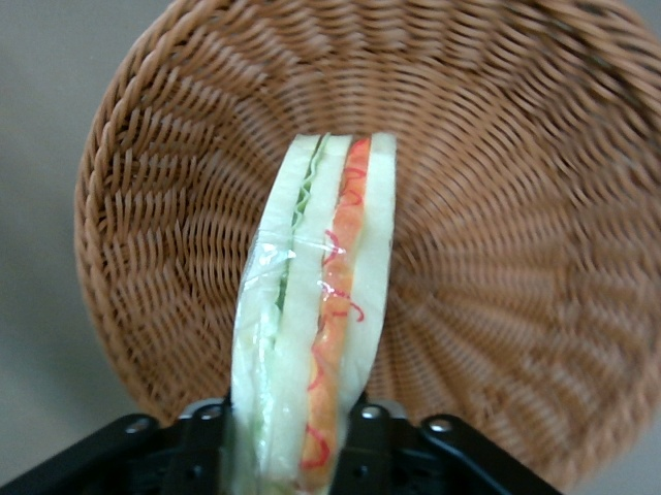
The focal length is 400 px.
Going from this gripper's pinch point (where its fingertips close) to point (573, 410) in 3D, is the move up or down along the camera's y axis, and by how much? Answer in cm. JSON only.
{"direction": "down", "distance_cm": 2.8}

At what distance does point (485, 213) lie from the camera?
212 millimetres

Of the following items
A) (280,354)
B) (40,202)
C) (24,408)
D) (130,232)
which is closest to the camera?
(280,354)

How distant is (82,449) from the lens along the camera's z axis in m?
0.10

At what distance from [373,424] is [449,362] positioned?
139 millimetres

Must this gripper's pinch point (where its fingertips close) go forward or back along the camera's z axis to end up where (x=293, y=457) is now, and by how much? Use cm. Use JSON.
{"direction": "back", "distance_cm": 4.6}

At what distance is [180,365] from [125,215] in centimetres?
9.1

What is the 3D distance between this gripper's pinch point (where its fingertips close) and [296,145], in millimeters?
97

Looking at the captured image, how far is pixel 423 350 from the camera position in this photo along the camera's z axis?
0.24 meters

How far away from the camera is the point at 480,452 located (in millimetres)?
97

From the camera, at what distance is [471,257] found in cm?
21.9

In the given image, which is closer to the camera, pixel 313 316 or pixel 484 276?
pixel 313 316

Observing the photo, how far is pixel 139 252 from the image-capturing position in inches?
8.57

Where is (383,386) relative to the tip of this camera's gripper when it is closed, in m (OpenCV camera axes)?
(0.043, 0.030, 0.082)

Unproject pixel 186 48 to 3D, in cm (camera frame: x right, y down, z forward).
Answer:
(-6.6, -9.1, 17.7)

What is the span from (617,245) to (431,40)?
13.2 centimetres

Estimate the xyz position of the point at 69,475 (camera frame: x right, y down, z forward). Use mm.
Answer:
(-60, 51, 91)

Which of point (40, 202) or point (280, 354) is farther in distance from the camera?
point (40, 202)

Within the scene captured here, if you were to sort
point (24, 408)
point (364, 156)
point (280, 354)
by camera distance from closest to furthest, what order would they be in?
point (280, 354) → point (364, 156) → point (24, 408)

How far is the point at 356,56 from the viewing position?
0.20 metres

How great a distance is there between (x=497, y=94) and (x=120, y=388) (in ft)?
1.00

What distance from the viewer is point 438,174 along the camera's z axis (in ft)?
0.70

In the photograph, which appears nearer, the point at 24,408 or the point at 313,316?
the point at 313,316

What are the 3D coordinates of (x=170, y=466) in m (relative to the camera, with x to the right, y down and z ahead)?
(-0.036, 0.047, 0.088)

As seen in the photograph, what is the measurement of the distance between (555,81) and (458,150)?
51 mm

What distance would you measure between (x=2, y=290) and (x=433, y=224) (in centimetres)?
29.2

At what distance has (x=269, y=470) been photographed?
0.12 meters
